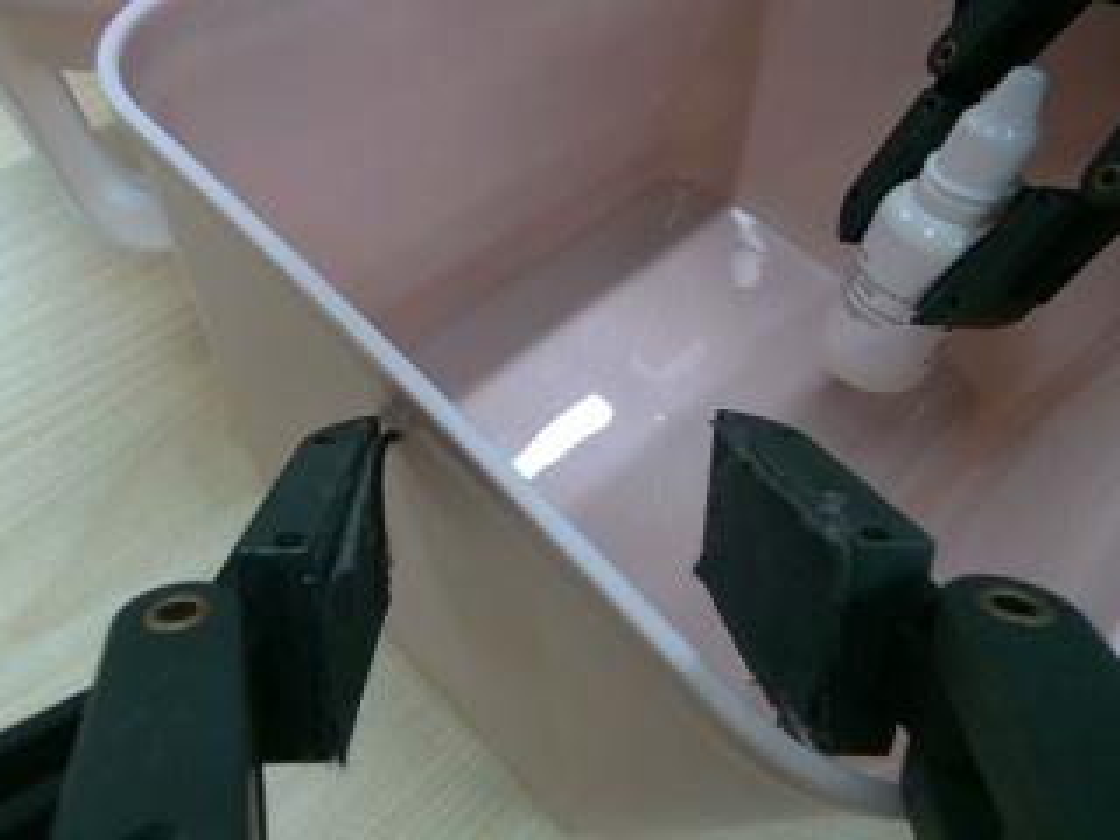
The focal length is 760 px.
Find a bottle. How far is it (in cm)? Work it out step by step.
Position in the image: (939, 208)
Opposite edges: (859, 388), (1004, 77)
Size in the image = sqrt((1004 - 859)^2 + (388 - 77)^2) = 343 px
Actual size ≈ 8.2 cm
Depth = focal length * actual size / size in the image = 760 * 8.2 / 343 = 18.2 cm
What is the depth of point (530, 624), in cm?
9.2
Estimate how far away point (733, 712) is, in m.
0.065
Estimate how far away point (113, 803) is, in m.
0.047
